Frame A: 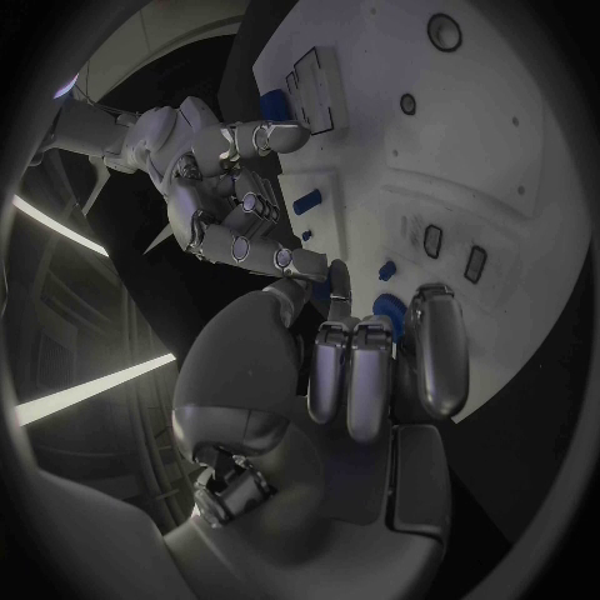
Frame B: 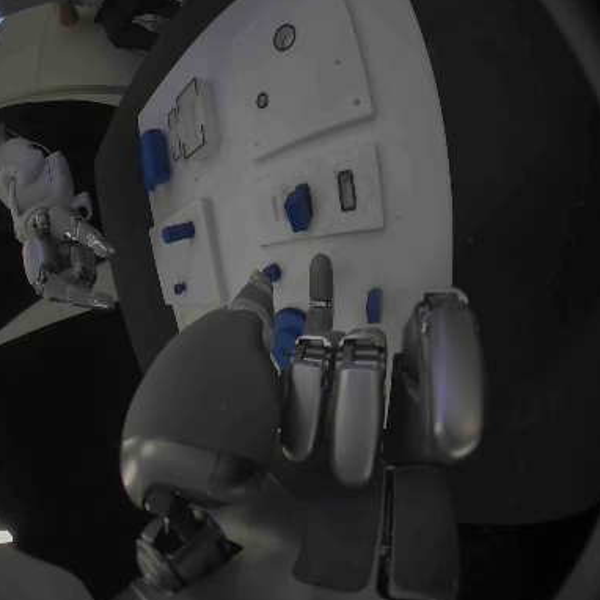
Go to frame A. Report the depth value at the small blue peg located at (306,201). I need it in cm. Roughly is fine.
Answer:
Roughly 20 cm
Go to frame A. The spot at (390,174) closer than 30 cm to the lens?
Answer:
Yes
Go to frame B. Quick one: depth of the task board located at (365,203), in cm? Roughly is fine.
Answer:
Roughly 15 cm
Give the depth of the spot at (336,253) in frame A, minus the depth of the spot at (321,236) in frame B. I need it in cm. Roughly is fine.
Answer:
7 cm
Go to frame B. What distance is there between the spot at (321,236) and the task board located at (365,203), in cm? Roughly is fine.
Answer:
Roughly 4 cm
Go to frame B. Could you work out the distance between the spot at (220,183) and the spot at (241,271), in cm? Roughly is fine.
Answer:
Roughly 8 cm
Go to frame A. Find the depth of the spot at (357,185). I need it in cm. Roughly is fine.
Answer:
Roughly 16 cm
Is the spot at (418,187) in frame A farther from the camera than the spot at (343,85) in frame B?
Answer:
No
